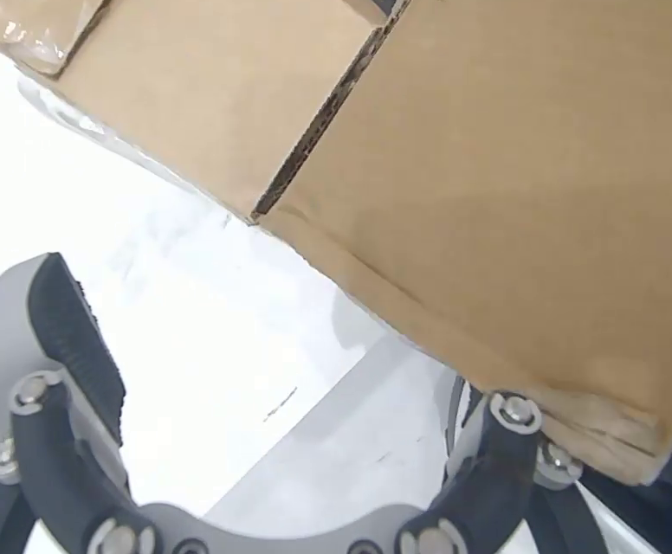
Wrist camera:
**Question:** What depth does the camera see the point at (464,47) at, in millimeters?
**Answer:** approximately 130 millimeters

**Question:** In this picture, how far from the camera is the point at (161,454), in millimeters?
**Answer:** approximately 312 millimeters

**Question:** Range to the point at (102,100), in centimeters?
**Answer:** approximately 16.4 centimeters

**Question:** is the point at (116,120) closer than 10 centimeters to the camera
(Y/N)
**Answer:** N

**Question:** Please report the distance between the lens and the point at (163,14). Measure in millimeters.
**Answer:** approximately 158 millimeters

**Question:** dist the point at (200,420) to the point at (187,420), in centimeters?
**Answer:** approximately 1.1 centimeters

